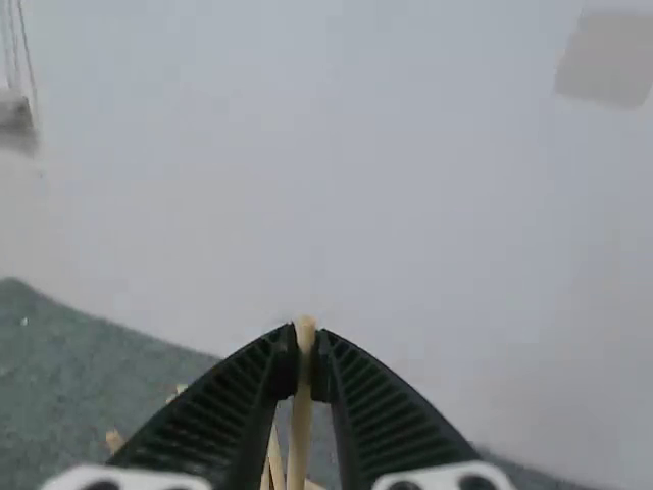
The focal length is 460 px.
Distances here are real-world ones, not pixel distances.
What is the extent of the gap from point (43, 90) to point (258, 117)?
0.915 ft

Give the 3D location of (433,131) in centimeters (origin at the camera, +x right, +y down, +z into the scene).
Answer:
(7.3, -8.7, 35.0)

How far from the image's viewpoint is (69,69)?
1.589ft

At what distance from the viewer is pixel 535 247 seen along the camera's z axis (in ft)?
1.142

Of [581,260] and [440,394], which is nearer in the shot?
[581,260]

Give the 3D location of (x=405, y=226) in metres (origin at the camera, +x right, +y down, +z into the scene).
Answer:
(0.058, -0.016, 0.387)

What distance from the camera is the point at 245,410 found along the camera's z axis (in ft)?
0.302

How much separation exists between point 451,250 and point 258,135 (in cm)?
19.9

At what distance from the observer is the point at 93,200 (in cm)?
53.8

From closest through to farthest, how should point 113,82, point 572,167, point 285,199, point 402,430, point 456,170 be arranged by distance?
1. point 402,430
2. point 572,167
3. point 456,170
4. point 285,199
5. point 113,82

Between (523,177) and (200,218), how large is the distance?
315 mm

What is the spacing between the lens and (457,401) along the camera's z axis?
0.437 metres

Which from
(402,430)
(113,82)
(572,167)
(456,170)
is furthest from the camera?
(113,82)

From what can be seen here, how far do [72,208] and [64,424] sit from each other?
26.1 centimetres

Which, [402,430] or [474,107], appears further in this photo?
[474,107]

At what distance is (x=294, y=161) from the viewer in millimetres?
410

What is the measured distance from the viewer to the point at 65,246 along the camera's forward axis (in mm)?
591

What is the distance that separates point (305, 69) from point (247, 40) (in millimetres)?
60

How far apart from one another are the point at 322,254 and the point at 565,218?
206mm

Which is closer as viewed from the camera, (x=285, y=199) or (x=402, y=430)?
(x=402, y=430)

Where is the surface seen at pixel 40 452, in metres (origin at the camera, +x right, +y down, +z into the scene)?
(-0.250, 0.175, 0.387)

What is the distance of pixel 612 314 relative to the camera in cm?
34.0

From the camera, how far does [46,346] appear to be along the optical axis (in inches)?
19.81
